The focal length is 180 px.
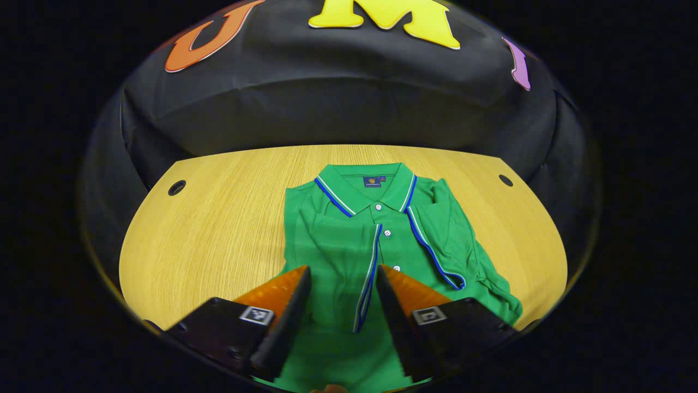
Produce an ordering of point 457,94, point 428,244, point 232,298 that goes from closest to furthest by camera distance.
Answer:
point 232,298, point 428,244, point 457,94

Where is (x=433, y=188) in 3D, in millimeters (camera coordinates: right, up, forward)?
(146, 23, 271)

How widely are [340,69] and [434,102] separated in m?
0.228

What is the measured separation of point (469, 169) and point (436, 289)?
337mm

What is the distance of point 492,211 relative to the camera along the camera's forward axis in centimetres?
23.9

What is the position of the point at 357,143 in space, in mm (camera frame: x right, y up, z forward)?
(24, 152, 397)

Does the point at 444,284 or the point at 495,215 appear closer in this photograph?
the point at 444,284

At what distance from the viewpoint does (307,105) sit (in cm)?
31.0

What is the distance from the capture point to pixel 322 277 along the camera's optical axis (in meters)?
0.167

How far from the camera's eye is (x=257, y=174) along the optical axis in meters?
0.298

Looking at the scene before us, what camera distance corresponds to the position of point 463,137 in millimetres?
381

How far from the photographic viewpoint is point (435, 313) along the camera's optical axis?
0.063 meters

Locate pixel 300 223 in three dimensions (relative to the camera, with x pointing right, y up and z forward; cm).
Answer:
(-6.2, -3.5, 22.0)

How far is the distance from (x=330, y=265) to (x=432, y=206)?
16.8 cm

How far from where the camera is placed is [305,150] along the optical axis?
0.369 metres

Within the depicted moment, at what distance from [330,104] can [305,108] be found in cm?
5.4

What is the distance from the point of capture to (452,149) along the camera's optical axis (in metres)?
0.418

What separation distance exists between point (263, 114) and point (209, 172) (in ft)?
0.621

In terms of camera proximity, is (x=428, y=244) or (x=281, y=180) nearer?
(x=428, y=244)

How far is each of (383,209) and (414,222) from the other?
49mm

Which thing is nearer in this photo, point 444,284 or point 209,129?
point 444,284

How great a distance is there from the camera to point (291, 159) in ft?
1.112

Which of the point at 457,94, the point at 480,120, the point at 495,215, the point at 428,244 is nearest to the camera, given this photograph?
the point at 428,244
